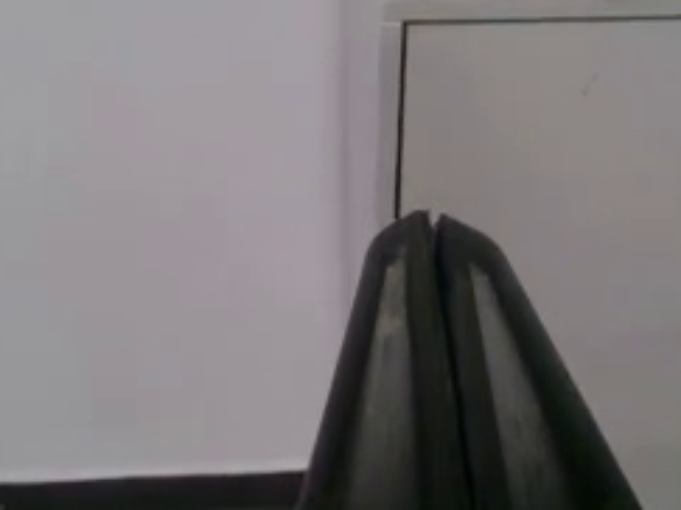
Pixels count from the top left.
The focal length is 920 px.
Checking: how far is pixel column 281, row 494 from my camera right now? Measure in cm. Digits only. 87.6
Depth estimate for pixel column 200, row 119, please. Measure in cm. Digits only. 62.3
Taking pixel column 612, row 26 as the reference, how far behind it is pixel column 205, row 500 in depth? Measure in cm. Digits only. 54.7
Say the depth of pixel column 225, row 292. Measure in cm. Digits only. 72.1
I'd like to know which is nearer the camera: pixel column 606, row 225 or pixel column 191, row 508. pixel column 606, row 225
